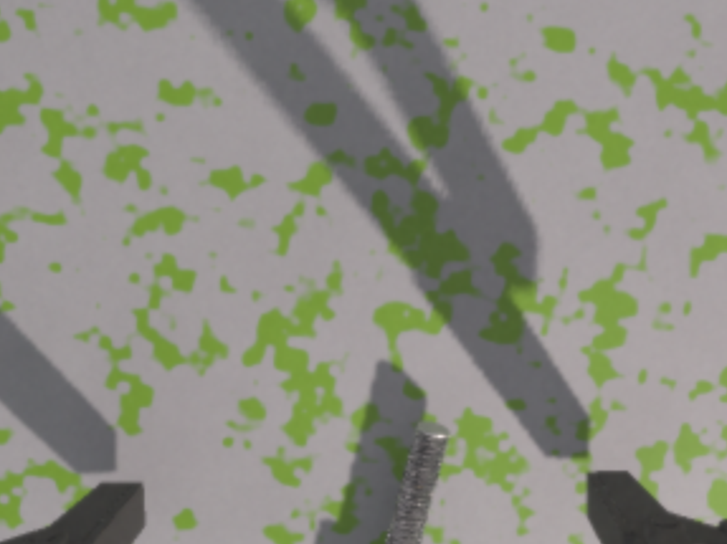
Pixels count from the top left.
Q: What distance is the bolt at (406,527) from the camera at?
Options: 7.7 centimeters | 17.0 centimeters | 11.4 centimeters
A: 17.0 centimeters
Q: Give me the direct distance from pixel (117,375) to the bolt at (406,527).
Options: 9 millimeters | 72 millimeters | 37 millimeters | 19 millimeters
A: 72 millimeters
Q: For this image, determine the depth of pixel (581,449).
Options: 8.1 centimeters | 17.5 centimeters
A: 17.5 centimeters
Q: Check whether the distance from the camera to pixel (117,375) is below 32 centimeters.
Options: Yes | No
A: Yes
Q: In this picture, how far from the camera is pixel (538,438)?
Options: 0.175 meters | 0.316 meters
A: 0.175 meters
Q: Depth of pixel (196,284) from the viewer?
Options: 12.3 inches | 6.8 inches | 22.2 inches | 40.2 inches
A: 6.8 inches
